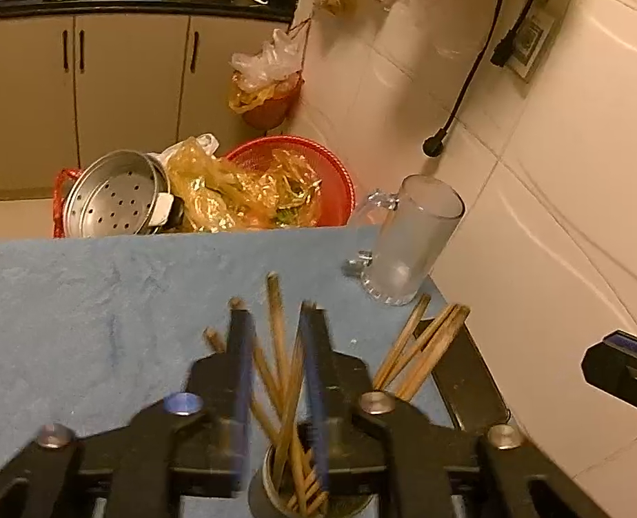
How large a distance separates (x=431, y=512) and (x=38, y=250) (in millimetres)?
506

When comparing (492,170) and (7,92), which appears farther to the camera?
(7,92)

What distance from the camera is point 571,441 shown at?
485 mm

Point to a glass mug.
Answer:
(405,241)

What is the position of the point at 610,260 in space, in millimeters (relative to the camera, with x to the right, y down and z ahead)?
(368, 12, 440)

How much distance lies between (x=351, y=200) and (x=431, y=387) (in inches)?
19.93

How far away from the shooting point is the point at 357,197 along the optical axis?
99.7 centimetres

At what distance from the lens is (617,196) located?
0.422 metres

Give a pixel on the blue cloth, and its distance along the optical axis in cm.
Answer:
[33, 334], 35.3 cm

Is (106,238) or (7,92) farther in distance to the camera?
(7,92)

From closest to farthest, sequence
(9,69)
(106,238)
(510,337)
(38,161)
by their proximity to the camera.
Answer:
(106,238) < (510,337) < (9,69) < (38,161)

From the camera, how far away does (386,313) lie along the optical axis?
0.524 meters

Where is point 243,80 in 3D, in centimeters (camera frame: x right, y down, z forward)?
(-21.1, -51.6, 113.7)

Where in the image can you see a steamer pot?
(116,203)

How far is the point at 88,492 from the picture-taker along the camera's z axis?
0.211 feet

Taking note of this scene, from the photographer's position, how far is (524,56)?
0.502 meters

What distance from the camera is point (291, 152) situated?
3.107 ft

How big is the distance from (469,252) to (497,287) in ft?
0.273

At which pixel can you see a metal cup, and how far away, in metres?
[285, 510], 0.246 metres

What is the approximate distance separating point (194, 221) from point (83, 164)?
903mm

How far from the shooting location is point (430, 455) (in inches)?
2.79
